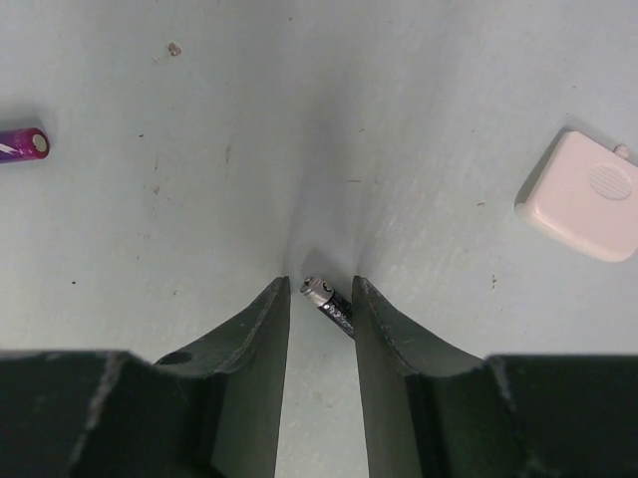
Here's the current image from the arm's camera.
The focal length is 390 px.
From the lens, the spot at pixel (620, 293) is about 6.3 inches away.
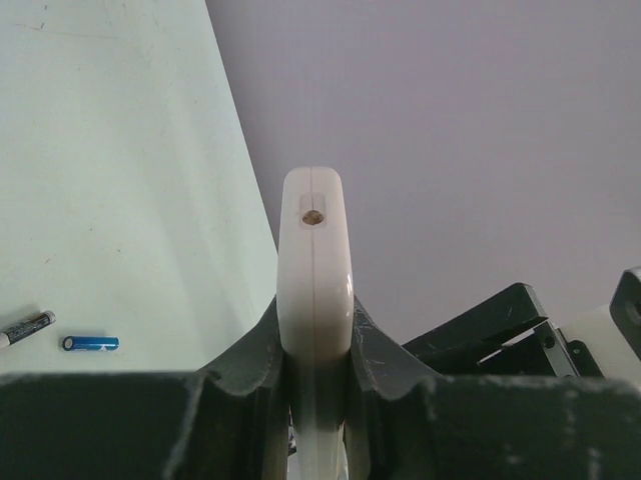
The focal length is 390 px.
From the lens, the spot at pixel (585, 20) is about 22.8 inches away.
